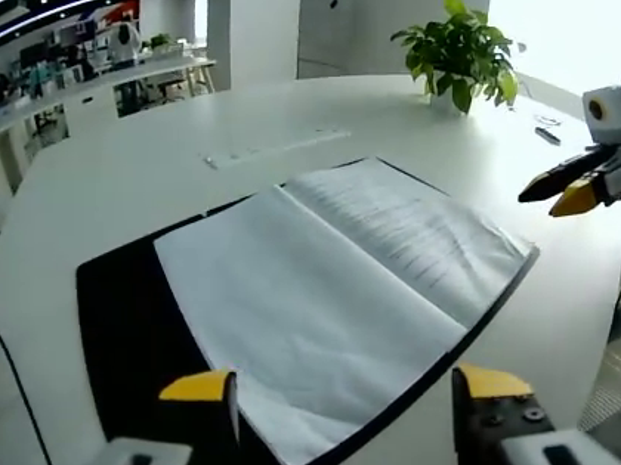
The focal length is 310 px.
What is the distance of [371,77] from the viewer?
1248 millimetres

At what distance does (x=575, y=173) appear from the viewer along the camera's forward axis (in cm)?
24.6

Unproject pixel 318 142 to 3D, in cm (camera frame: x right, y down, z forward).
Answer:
(1.4, -17.2, 58.0)

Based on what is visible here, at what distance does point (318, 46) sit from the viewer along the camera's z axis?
313.6 cm

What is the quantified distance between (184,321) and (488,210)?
41.2 cm

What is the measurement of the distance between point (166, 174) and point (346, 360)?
418mm

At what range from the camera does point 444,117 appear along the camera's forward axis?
2.561 feet

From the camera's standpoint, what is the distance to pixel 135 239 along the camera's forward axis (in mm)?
345

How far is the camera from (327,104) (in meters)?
0.818

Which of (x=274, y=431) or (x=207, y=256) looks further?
(x=207, y=256)

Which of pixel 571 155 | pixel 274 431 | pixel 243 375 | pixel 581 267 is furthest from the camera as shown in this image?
pixel 571 155

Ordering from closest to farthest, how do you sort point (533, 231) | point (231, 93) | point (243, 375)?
point (243, 375), point (533, 231), point (231, 93)

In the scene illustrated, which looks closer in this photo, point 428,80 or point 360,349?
point 360,349

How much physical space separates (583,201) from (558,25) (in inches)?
94.84

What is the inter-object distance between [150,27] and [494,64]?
23.403ft

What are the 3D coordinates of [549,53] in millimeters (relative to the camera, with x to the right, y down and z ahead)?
(1716, -1342, 1507)

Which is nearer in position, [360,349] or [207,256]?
[360,349]

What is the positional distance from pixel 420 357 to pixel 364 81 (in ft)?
3.867

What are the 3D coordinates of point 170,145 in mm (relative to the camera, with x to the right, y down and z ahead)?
(-293, -178, 584)

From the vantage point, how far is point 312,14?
2.958m

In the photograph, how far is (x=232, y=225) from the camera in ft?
1.179

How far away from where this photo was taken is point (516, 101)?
1245mm

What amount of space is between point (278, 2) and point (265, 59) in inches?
23.46
